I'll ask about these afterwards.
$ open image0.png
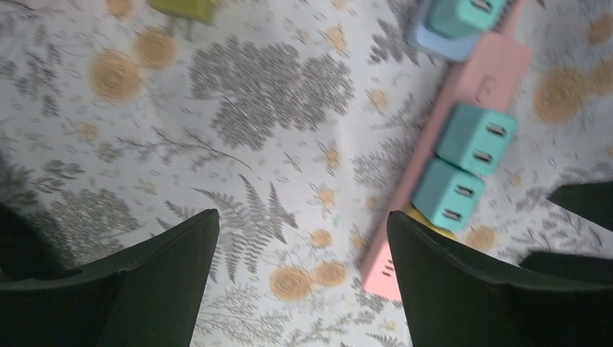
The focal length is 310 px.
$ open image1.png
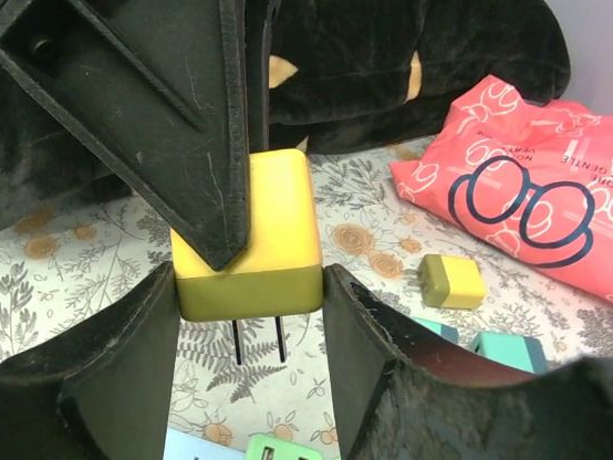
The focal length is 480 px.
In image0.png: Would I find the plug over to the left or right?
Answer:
right
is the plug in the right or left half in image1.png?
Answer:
right
